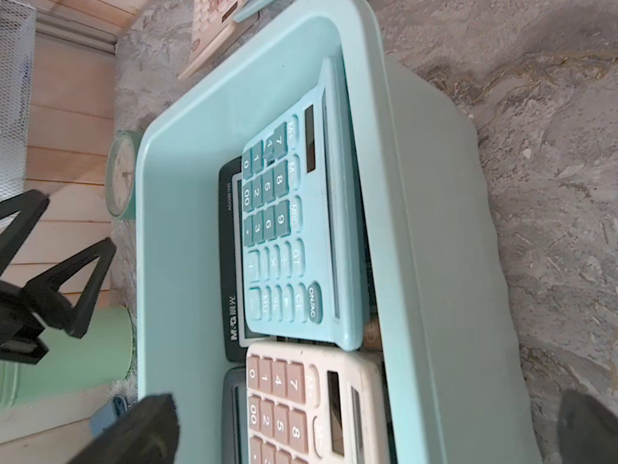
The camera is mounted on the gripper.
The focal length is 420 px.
Question: Could you estimate how far the spot at (305, 191) is from the camera? Give it in inches. Reply in plain English.
Answer: It's 8 inches away.

Question: Please tell me the depth of the spot at (516, 422) as seen from the camera. Give it in inches. Reply in plain English.
Answer: The depth is 8 inches.

Question: What's the camera's distance to the spot at (56, 340)? Give it in inches. Reply in plain English.
Answer: Estimated at 25 inches.

Question: Checking: how far is the spot at (524, 366) from my camera right now? Give it in inches. Reply in plain English.
Answer: Looks like 10 inches.

Question: Would you say the spot at (175, 10) is behind the spot at (59, 249), depth-wise, from the camera's view?
Answer: no

Question: the spot at (320, 219) further than 5 inches from cam
Answer: yes

